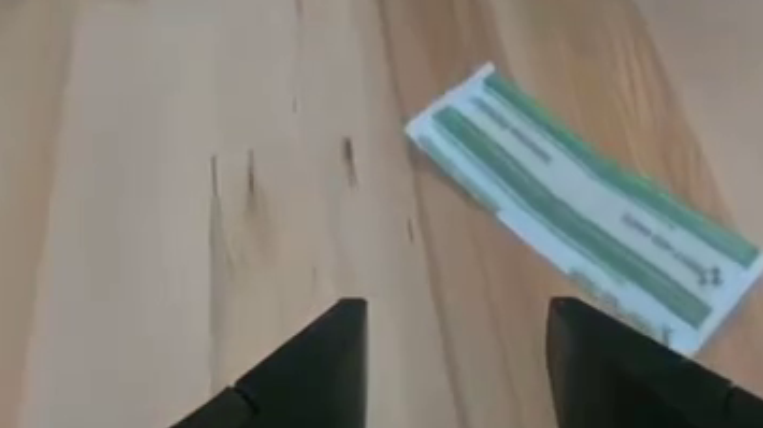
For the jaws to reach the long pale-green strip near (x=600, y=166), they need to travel 43 mm to the right, 4 mm up and 79 mm forward.
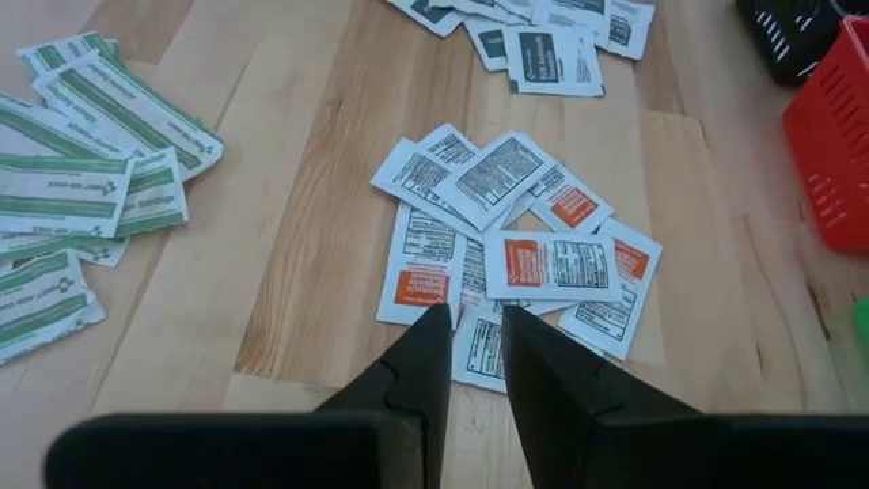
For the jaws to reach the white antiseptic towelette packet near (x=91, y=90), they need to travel 172 mm to the left, 51 mm up and 123 mm forward.
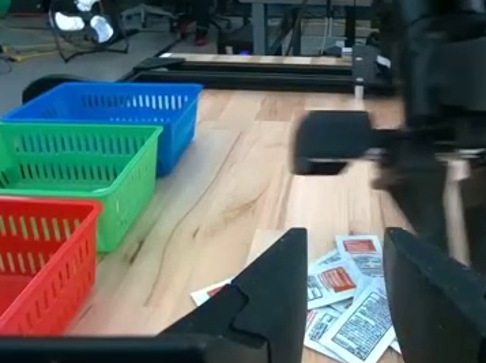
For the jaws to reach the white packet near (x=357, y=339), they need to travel 17 mm to the right, 114 mm down and 101 mm forward.
